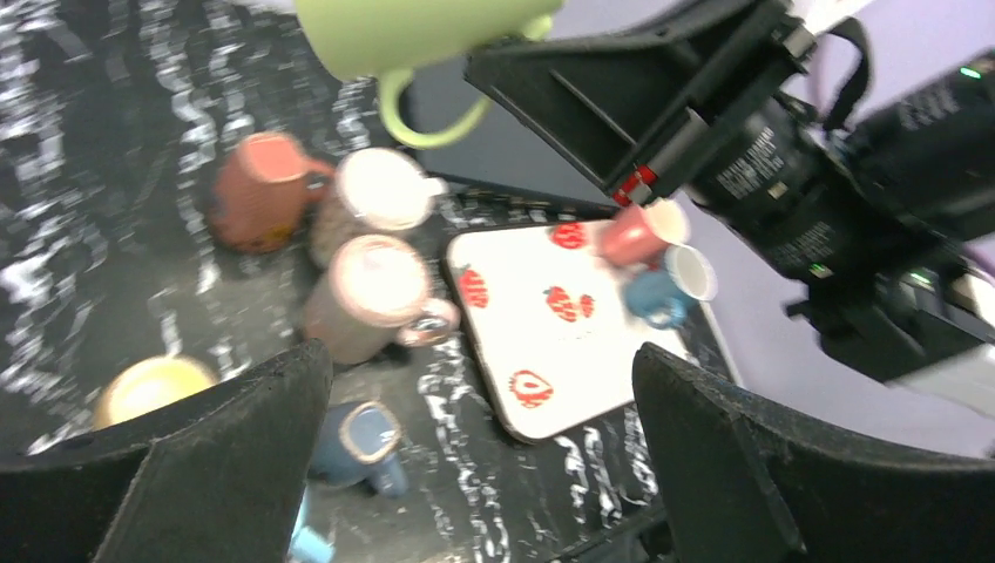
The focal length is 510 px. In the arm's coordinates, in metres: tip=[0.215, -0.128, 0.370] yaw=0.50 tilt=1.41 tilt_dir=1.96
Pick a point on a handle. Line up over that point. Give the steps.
Handle: pixel (437, 323)
Where the gripper would land: (255, 483)
Error right in the image ≈ 0.114 m
Error up in the image ≈ 0.137 m
Image right, in the arm's axes = (cos(yaw), sin(yaw)) = (cos(0.50), sin(0.50)) = (0.878, 0.479)
Image up, in the arm's axes = (-sin(yaw), cos(yaw)) = (-0.479, 0.878)
Move = error right × image right + error up × image up = 0.114 × (0.878, 0.479) + 0.137 × (-0.479, 0.878) = (0.034, 0.175) m
New position = tip + move = (0.215, -0.128) + (0.034, 0.175) = (0.249, 0.047) m
Distance to move = √(0.034² + 0.175²) = 0.178 m
Lined up before moving (within 0.02 m)? 0.178 ≥ 0.02, so no
